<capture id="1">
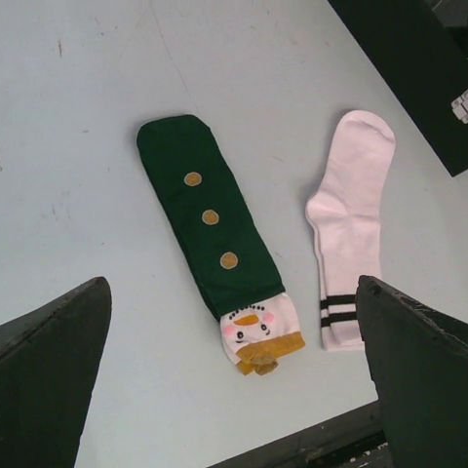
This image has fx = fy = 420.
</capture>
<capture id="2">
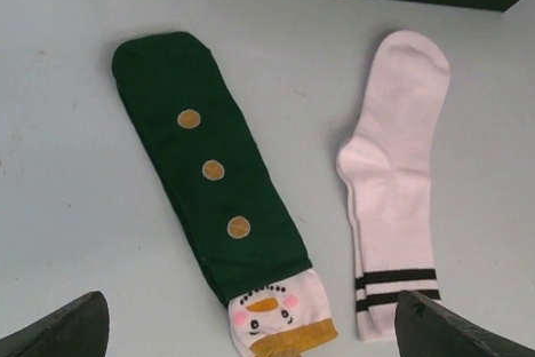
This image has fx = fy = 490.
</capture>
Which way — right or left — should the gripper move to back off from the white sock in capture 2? left
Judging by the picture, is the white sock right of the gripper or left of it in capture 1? right
